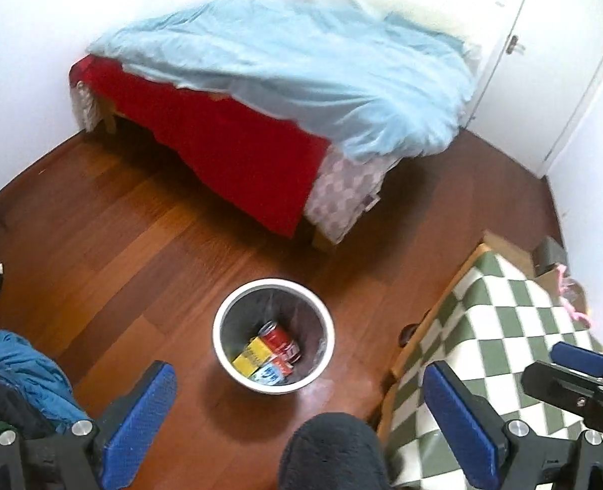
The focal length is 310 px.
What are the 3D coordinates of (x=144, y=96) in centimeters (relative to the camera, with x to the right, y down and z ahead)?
(-59.1, -58.2, 96.8)

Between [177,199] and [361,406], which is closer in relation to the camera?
[361,406]

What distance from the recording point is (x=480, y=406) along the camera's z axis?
7.5 centimetres

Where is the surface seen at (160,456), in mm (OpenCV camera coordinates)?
(-354, 517, 572)

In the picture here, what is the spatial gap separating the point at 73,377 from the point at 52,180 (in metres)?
0.989

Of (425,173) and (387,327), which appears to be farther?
(425,173)

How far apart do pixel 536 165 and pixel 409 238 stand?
1.972m

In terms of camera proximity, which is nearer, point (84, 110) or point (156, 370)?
point (156, 370)

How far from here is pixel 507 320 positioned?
1.668ft

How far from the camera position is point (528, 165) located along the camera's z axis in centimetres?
213.1

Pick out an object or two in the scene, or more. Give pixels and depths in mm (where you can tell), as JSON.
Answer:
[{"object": "white round trash bin", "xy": [246, 375]}, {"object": "red can", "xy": [280, 339], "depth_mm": 713}, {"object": "blue duvet", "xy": [296, 79], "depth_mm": 658}, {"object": "green-and-white checked cloth", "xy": [511, 335], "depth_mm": 486}, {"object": "blue-and-white packet", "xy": [271, 375], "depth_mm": 642}]

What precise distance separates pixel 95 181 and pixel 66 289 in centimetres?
56.1

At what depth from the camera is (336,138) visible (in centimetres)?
67.9

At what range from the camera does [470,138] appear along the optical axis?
2.180 m

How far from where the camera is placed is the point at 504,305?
1.744 ft

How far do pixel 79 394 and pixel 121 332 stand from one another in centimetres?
23.2

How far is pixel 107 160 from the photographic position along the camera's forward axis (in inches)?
48.19

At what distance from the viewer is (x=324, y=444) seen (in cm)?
32.6
